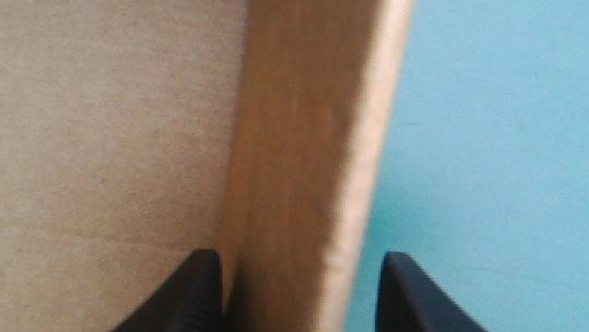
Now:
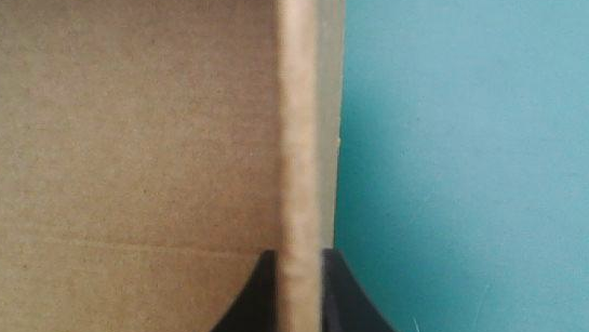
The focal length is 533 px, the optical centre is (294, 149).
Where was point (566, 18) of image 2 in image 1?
out of view
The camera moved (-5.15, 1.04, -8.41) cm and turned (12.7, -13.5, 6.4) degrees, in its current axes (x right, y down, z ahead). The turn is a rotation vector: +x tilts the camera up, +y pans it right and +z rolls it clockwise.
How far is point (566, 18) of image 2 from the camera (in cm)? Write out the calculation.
Match in image 1: out of view, so can't triangulate
Depth by eye ≈ 24.3 cm
